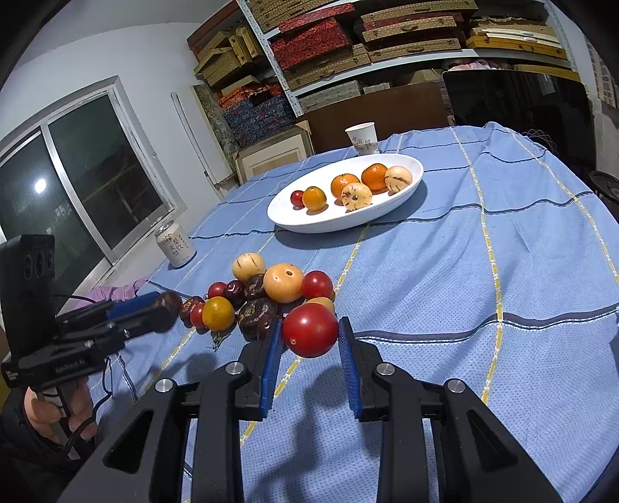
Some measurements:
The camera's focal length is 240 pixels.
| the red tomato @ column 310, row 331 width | 27 mm |
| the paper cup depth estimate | 480 mm |
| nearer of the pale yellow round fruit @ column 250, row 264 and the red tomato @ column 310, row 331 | the red tomato |
